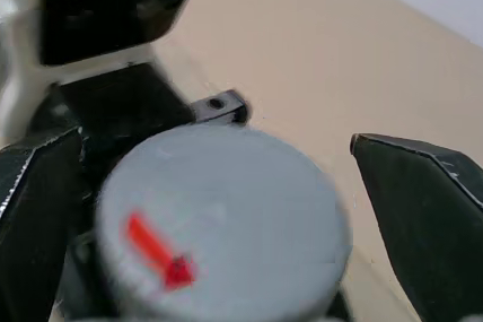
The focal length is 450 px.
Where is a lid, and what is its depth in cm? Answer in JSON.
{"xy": [219, 219], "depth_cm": 8.6}
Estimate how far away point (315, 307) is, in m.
0.075
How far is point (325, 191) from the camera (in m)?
0.093
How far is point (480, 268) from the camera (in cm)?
6.4
